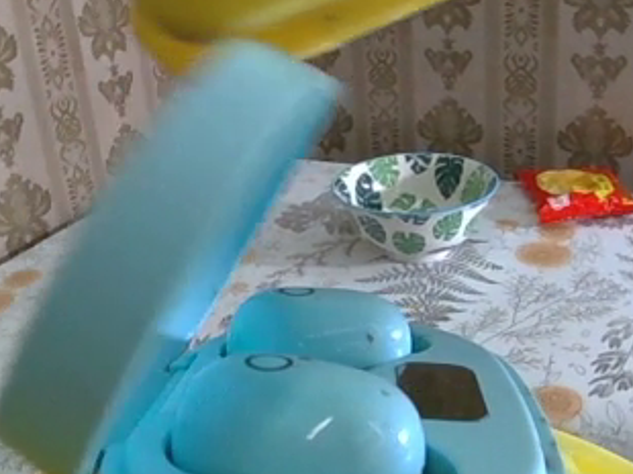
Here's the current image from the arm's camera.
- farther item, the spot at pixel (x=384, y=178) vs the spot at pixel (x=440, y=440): The spot at pixel (x=384, y=178).
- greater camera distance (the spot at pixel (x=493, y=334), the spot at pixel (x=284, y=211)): The spot at pixel (x=284, y=211).
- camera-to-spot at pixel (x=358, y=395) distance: 2.5 in.
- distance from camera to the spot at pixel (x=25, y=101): 26.2 in.
